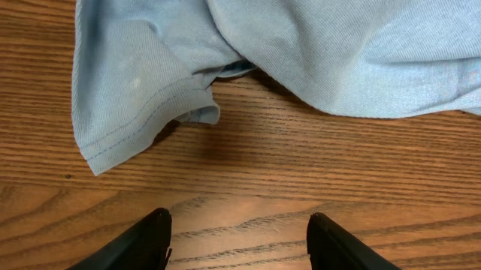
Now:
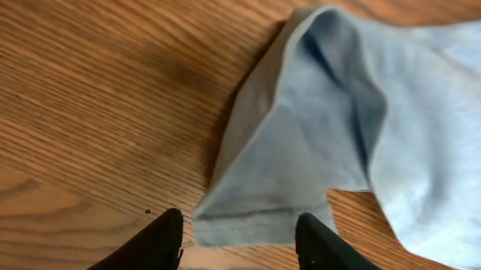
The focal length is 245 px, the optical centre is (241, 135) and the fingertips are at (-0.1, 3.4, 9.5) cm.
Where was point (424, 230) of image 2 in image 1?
[318, 75]
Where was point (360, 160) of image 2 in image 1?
[214, 30]
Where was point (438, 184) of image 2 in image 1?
[298, 18]
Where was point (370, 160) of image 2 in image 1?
[215, 19]
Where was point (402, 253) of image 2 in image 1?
[340, 127]
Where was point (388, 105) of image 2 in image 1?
out of view
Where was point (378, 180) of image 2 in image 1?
[236, 38]
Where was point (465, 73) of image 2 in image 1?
out of view
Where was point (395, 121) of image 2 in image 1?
out of view
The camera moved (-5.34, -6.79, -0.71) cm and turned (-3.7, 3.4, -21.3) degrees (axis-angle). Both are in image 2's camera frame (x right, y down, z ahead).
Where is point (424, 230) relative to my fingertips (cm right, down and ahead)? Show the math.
In image 1: (318, 75)
Lens distortion: small
With the camera's turn undone = (318, 75) rotated by (3.7, -3.4, 21.3) degrees = (323, 89)
Parallax in y = 89 − 230 = -141 px
Pixels from centre = 89 − 135 = -46 px
Depth = (focal length × move down − pixels from centre × move ahead) / parallax = (245 × (-6.79) − (-46) × (-0.71)) / (-141) = (-1663.55 − 32.66) / (-141) = -1696.21 / (-141) = 12.0 cm
Right of the camera = (x − centre x) × depth / focal length = (424 − 241) × 12.0 / 245 = 9.0 cm
Down from the camera = (y − centre y) × depth / focal length = (230 − 135) × 12.0 / 245 = 4.7 cm
From the fingertips = (right, down, depth) − fingertips = (9.0, 4.7, 12.0) − (-0.1, 3.4, 9.5) = (9.1, 1.3, 2.5) cm
Is that point where the fingertips would close? no
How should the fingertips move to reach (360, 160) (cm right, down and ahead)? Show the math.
In image 1: (214, 30)
Lens distortion: small
With the camera's turn undone = (214, 30) rotated by (3.7, -3.4, 21.3) degrees = (243, 5)
Parallax in y = 5 − 160 = -155 px
Pixels from centre = 5 − 135 = -130 px
Depth = (focal length × move down − pixels from centre × move ahead) / parallax = (245 × (-6.79) − (-130) × (-0.71)) / (-155) = (-1663.55 − 92.3) / (-155) = -1755.85 / (-155) = 11.3 cm
Right of the camera = (x − centre x) × depth / focal length = (360 − 241) × 11.3 / 245 = 5.5 cm
Down from the camera = (y − centre y) × depth / focal length = (160 − 135) × 11.3 / 245 = 1.2 cm
From the fingertips = (right, down, depth) − fingertips = (5.5, 1.2, 11.3) − (-0.1, 3.4, 9.5) = (5.6, -2.2, 1.8) cm
Is that point where the fingertips would close? no
